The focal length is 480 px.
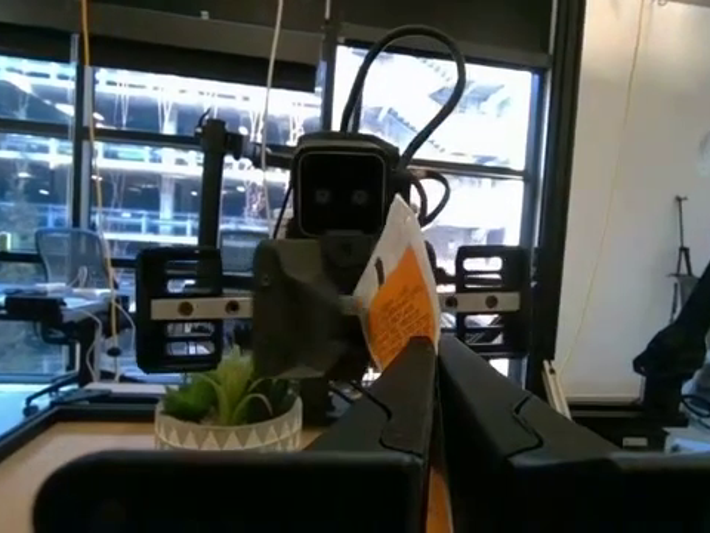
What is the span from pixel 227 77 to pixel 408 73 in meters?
1.255

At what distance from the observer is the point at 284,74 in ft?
11.185

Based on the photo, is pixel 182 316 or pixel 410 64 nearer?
pixel 182 316

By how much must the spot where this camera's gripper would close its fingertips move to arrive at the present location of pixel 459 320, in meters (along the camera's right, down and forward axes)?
(0.033, 0.006, 0.121)

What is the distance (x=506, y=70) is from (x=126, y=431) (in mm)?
3743

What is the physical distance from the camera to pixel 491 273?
0.778 feet

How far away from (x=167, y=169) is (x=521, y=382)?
3.111 metres

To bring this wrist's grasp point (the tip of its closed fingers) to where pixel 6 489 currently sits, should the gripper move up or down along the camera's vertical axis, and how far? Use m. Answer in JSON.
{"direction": "down", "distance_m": 0.217}

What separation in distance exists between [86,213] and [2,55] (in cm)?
106.5

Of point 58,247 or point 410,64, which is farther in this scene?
point 410,64

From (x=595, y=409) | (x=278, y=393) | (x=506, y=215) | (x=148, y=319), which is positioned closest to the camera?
(x=148, y=319)

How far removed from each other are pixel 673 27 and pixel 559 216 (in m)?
3.204

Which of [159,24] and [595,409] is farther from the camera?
[159,24]

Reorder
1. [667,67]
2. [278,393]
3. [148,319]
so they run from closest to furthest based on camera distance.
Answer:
[148,319] < [278,393] < [667,67]

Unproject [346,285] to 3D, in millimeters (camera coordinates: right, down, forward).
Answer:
(-3, 8, 215)

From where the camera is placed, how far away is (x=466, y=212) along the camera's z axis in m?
3.691

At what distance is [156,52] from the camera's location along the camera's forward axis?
3.252 m

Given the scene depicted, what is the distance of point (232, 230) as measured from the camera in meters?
3.278

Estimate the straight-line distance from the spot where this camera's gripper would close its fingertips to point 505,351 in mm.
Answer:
147

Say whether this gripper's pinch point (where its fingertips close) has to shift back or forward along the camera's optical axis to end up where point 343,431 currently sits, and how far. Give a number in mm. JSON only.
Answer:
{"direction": "back", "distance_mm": 47}

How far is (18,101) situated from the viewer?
3.208 metres

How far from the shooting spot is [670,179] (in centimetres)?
303.7

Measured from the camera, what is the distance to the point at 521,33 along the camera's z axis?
3406 millimetres

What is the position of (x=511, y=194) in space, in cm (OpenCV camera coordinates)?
(123.3, -56.4, 369.9)

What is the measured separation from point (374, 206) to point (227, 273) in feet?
0.269

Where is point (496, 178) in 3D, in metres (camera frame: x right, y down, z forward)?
(1.109, -0.687, 3.685)

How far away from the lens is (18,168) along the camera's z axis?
322.8 centimetres
